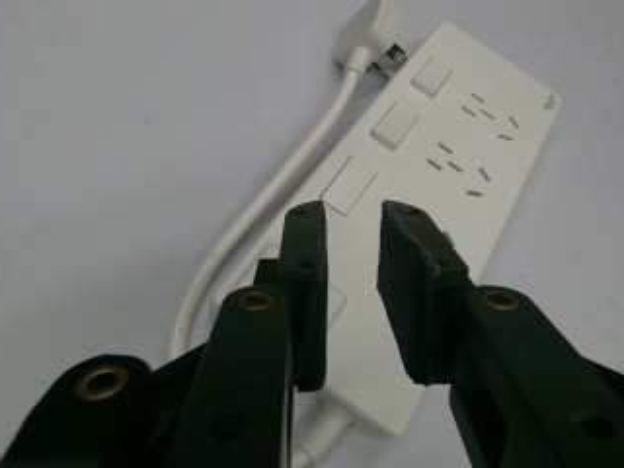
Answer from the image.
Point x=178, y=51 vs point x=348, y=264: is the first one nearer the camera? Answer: No
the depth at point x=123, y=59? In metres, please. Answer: 0.219 m
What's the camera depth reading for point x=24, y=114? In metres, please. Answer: 0.195 m
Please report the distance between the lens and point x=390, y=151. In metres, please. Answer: 0.199 m
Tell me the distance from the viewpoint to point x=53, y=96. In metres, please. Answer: 0.202 m
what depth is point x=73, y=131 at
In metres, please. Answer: 0.197 m
